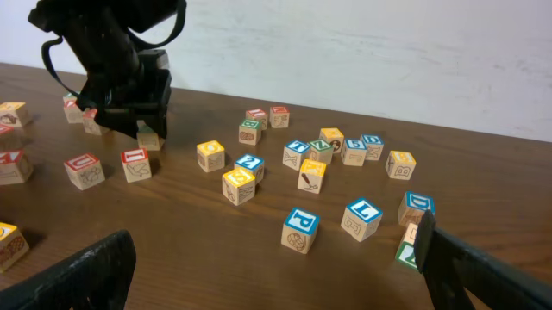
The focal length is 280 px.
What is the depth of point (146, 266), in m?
0.264
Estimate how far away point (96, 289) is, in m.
0.073
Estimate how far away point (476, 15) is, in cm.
48.0
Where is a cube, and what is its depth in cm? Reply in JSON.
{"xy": [299, 229], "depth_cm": 27.9}
